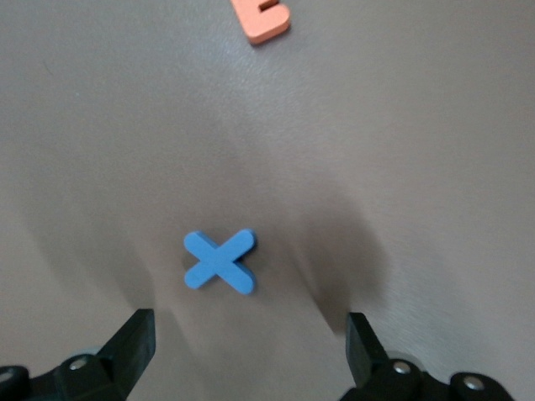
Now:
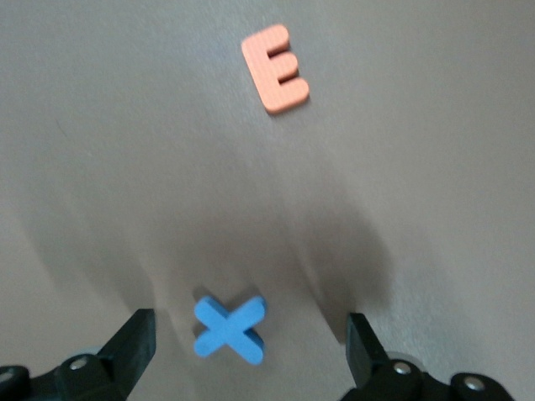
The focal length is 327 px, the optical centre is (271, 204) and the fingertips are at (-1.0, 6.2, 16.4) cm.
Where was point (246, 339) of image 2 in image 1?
[235, 269]
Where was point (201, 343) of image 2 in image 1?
[191, 274]
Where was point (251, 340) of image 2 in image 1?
[241, 270]
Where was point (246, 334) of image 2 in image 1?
[235, 263]
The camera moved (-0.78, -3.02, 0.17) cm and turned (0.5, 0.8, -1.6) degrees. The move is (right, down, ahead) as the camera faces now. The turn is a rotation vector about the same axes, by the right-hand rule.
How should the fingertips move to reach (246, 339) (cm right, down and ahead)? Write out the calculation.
Match in image 1: (235, 269)
Lens distortion: small
Without the rotation = (235, 269) rotated by (-0.5, -0.8, 1.6) degrees = (228, 271)
Parallax in y = 271 − 339 = -68 px
Pixels from centre = 271 − 204 = 67 px
Depth = (focal length × move down − pixels from centre × move ahead) / parallax = (327 × (-3.02) − 67 × 0.17) / (-68) = (-987.54 − 11.39) / (-68) = -998.93 / (-68) = 14.7 cm
Right of the camera = (x − centre x) × depth / focal length = (246 − 271) × 14.7 / 327 = -1.1 cm
Down from the camera = (y − centre y) × depth / focal length = (339 − 204) × 14.7 / 327 = 6.1 cm
Offset = (right, down, depth) − fingertips = (-1.1, 6.1, 14.7) − (-1.0, 6.2, 16.4) = (-0.1, -0.1, -1.7) cm
Between the fingers? yes
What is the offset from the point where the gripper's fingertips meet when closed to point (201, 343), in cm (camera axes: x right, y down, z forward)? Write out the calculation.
Match in image 1: (191, 274)
Lens distortion: small
Without the rotation = (191, 274) rotated by (-0.5, -0.8, 1.6) degrees = (184, 275)
Parallax in y = 275 − 343 = -68 px
Pixels from centre = 275 − 204 = 71 px
Depth = (focal length × move down − pixels from centre × move ahead) / parallax = (327 × (-3.02) − 71 × 0.17) / (-68) = (-987.54 − 12.07) / (-68) = -999.61 / (-68) = 14.7 cm
Right of the camera = (x − centre x) × depth / focal length = (201 − 271) × 14.7 / 327 = -3.1 cm
Down from the camera = (y − centre y) × depth / focal length = (343 − 204) × 14.7 / 327 = 6.2 cm
Offset = (right, down, depth) − fingertips = (-3.1, 6.2, 14.7) − (-1.0, 6.2, 16.4) = (-2.1, 0.0, -1.7) cm
Between the fingers? maybe
